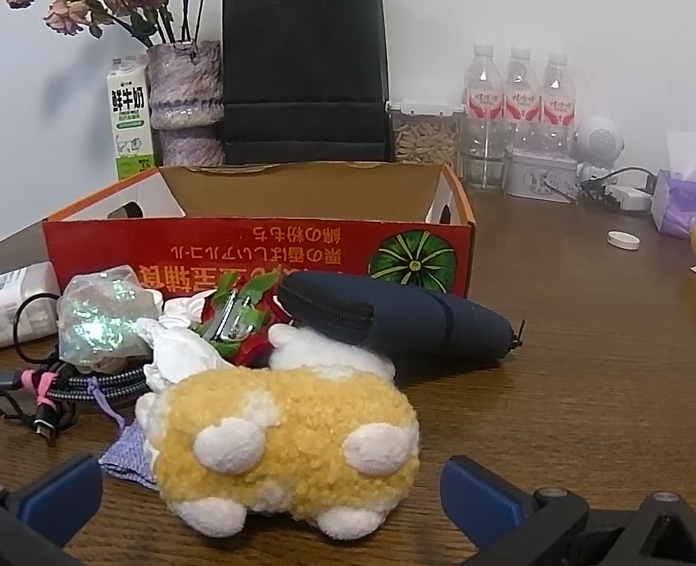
For this image, determine the depth of the surface at (651, 455). Answer: 23.1 cm
Who is nearer to the camera, the surface at (45, 163) or the surface at (389, 330)? Answer: the surface at (389, 330)
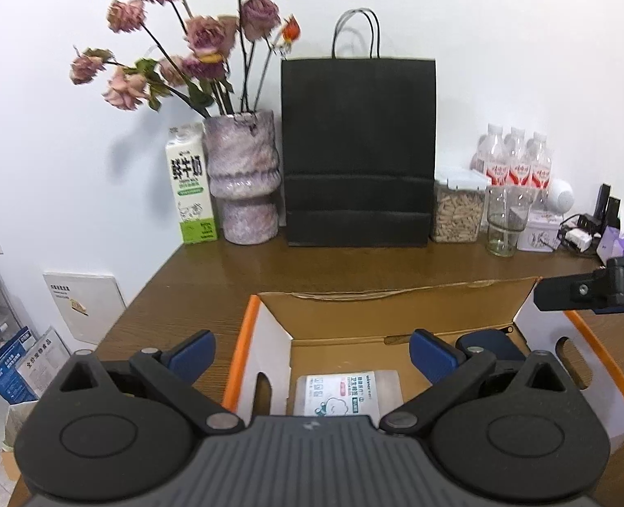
For this image, determine the depth of the surface at (401, 337). Answer: 32.3 cm
Who is nearer to the camera, the surface at (322, 347) or the surface at (418, 230)? Answer: the surface at (322, 347)
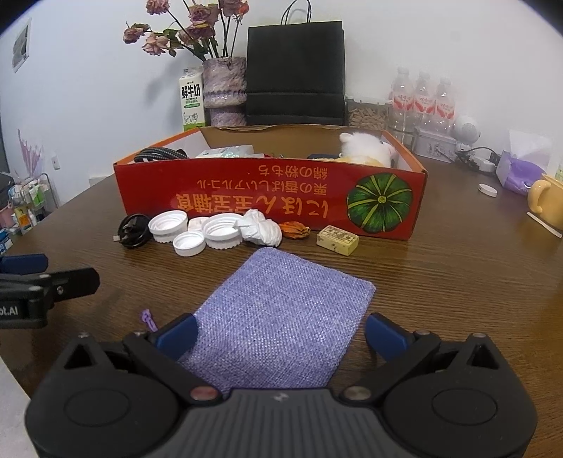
For this image, determine the depth of the surface at (158, 81). Answer: 71.2 cm
Who is nearer to the camera, the surface at (461, 163) or the surface at (92, 180)? Answer: the surface at (461, 163)
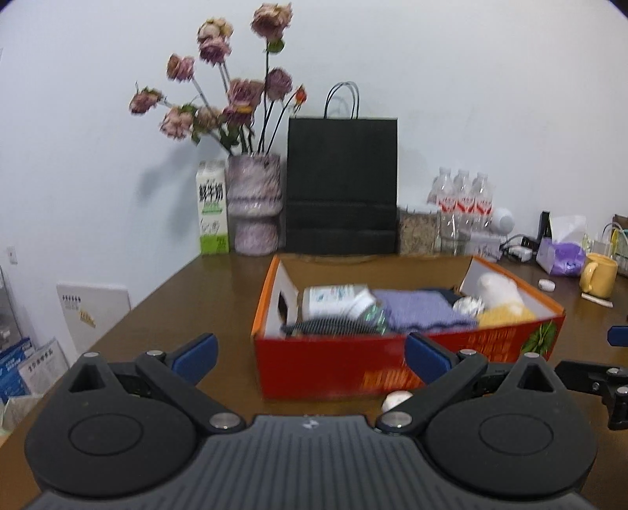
For this image, determine the depth of the surface at (169, 398). Answer: 6.6 cm
Who is nearer to the camera, the surface at (146, 132) or the surface at (140, 364)? Answer: the surface at (140, 364)
